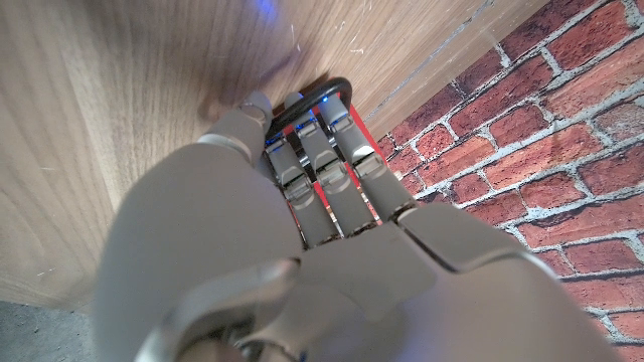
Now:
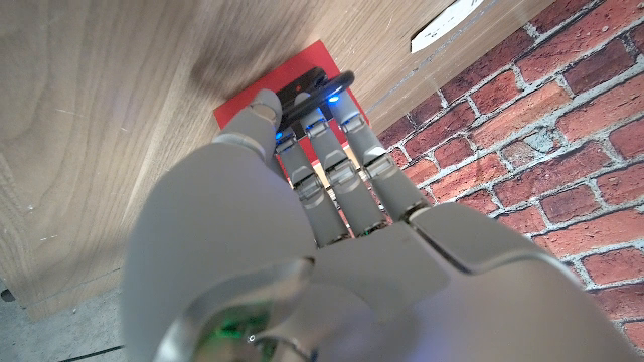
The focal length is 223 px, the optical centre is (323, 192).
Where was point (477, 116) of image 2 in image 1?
[556, 74]
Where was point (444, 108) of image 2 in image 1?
[505, 68]
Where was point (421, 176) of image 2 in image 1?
[471, 158]
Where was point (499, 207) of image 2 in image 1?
[586, 195]
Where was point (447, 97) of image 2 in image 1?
[510, 52]
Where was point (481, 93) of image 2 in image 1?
[565, 40]
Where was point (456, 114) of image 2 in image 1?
[523, 74]
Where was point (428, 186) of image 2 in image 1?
[481, 170]
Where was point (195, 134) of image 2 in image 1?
[163, 153]
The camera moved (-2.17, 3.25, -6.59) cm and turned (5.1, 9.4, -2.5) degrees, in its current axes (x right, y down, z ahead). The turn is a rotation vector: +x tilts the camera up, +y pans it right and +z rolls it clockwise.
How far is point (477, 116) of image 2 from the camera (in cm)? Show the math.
Match in image 1: (556, 74)
Lens distortion: small, but non-square pixels can throw off triangulation
Estimated depth ≈ 56.2 cm
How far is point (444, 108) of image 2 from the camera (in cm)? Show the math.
Match in image 1: (505, 68)
Lens distortion: small, but non-square pixels can throw off triangulation
Estimated depth ≈ 59.8 cm
